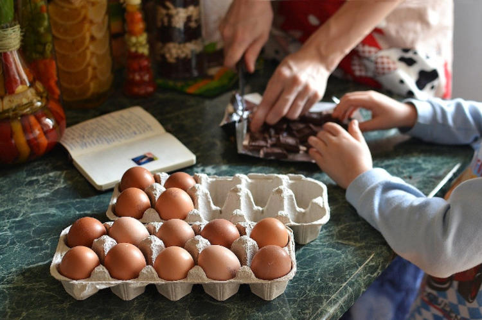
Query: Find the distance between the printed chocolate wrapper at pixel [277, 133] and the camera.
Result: 47.8 in.
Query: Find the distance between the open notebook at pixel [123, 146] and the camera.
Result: 47.4 in.
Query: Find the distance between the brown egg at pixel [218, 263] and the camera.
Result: 35.7 in.
